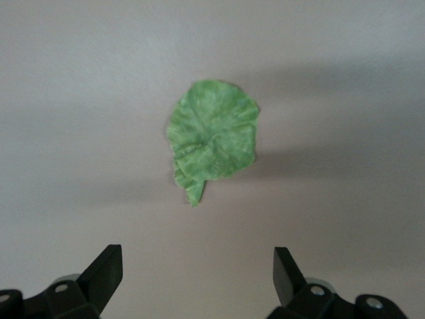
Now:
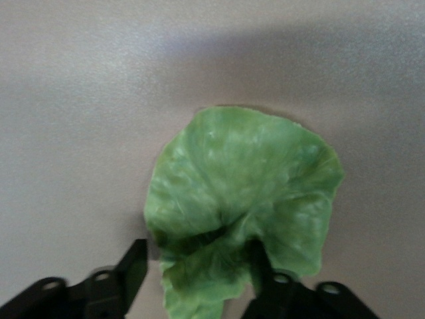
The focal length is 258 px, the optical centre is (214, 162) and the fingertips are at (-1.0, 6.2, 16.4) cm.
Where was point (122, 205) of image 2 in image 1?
[157, 127]
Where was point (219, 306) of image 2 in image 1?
[202, 183]
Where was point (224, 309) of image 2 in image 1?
[204, 185]
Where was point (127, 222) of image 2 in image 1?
[159, 136]
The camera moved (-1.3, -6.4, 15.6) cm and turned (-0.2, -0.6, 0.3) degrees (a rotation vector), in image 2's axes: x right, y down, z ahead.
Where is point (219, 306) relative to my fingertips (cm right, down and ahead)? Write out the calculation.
Match in image 1: (202, 183)
Lens distortion: small
Corrected for the turn = (202, 183) rotated by (0.2, 0.6, -0.3) degrees = (205, 182)
Parallax in y = 182 - 306 = -124 px
Pixels from centre = 182 - 162 = 20 px
Depth = (focal length * move down - pixels from centre * move ahead) / parallax = (258 * (-6.4) - 20 * 15.6) / (-124) = (-1651.2 - 312) / (-124) = -1963.2 / (-124) = 15.8 cm
Right of the camera = (x - centre x) * depth / focal length = (219 - 214) * 15.8 / 258 = 0.3 cm
Down from the camera = (y - centre y) * depth / focal length = (306 - 162) * 15.8 / 258 = 8.8 cm
Offset = (right, down, depth) - fingertips = (0.3, 8.8, 15.8) - (-1.0, 6.2, 16.4) = (1.3, 2.6, -0.6) cm
Would closing now pinch that exact spot? no
